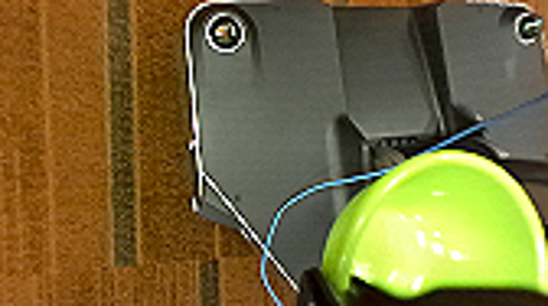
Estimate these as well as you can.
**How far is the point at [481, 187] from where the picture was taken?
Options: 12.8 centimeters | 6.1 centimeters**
12.8 centimeters

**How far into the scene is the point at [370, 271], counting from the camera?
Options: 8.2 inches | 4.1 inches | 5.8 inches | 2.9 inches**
5.8 inches

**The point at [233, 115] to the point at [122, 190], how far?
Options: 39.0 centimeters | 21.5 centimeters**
39.0 centimeters

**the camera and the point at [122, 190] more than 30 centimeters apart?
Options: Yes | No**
Yes

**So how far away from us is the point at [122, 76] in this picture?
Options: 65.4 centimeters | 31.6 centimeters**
65.4 centimeters

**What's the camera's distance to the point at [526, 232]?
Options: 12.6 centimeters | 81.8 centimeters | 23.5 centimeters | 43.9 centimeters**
12.6 centimeters

